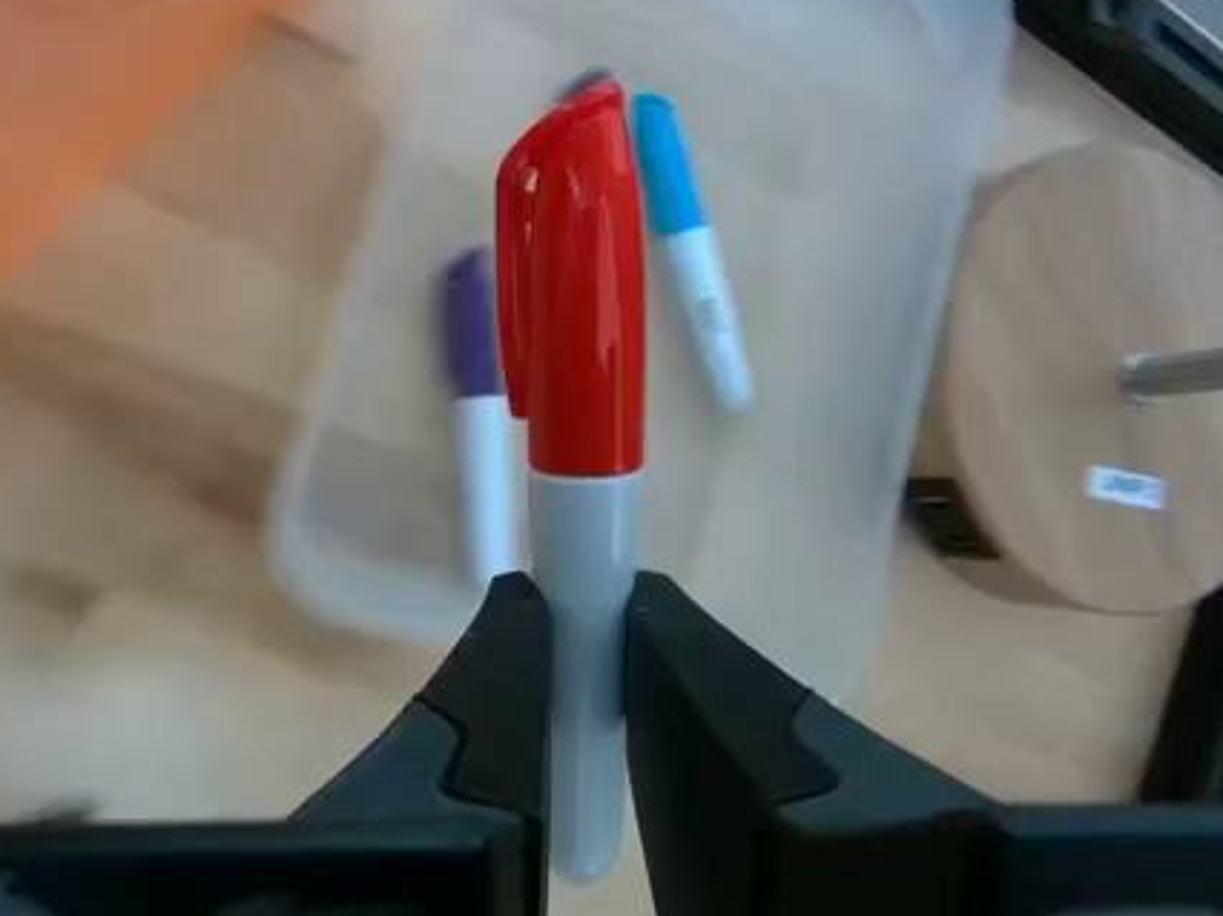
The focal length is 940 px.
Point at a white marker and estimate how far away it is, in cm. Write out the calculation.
Position in the image: (678, 219)
Endpoints: (637, 96), (740, 410)
Apparent span = √((740 - 637)² + (410 - 96)²) = 330 px
Physical span ≈ 9.0 cm
Depth = focal length · physical span / apparent span = 940 · 9.0 / 330 = 25.6 cm
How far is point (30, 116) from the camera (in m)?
0.21
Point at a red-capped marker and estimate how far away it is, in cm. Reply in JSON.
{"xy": [569, 216], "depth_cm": 8.7}
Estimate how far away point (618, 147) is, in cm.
8.7
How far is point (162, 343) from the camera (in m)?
0.22
